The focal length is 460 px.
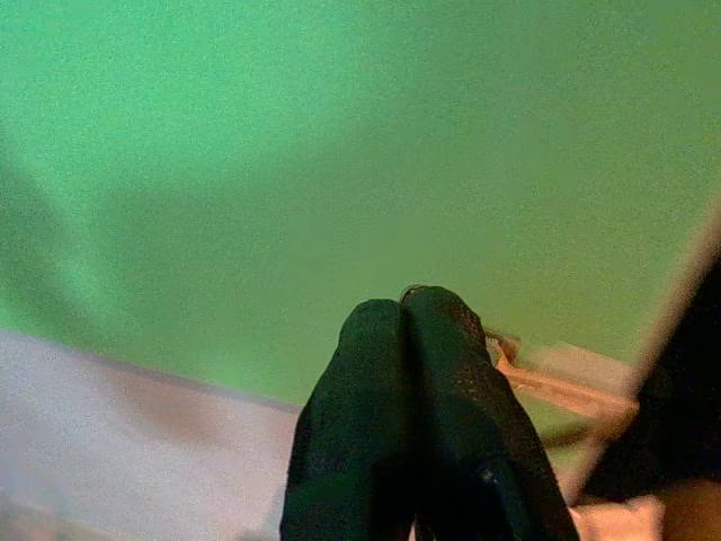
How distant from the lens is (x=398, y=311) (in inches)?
3.38

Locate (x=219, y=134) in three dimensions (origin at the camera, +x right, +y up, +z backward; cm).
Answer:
(-6.1, 5.7, -19.9)

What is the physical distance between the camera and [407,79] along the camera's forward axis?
0.16 meters

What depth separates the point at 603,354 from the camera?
21.3 centimetres

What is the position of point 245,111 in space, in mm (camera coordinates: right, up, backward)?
(-47, 64, -189)

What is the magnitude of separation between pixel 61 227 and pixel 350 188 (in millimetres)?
189

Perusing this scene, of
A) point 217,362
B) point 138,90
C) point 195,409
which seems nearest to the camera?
point 138,90

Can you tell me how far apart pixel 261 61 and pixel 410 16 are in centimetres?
5.9

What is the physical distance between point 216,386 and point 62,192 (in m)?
0.16

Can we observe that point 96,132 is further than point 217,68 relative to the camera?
Yes

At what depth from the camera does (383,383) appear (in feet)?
0.21

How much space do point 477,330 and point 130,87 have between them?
0.621 feet

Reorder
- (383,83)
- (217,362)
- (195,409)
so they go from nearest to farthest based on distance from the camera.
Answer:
1. (383,83)
2. (217,362)
3. (195,409)

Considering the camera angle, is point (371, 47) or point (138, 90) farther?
point (138, 90)

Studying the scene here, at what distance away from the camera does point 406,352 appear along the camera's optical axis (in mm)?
77

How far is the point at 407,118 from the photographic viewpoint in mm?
171

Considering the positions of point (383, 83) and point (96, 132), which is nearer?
point (383, 83)

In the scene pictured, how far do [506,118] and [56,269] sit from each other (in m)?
0.29

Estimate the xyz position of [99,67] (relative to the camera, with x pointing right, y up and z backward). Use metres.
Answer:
(-0.112, 0.086, -0.197)

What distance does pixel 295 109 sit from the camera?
0.18 metres

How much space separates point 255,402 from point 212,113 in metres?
0.21

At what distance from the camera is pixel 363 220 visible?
0.20 metres

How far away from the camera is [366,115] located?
175 millimetres
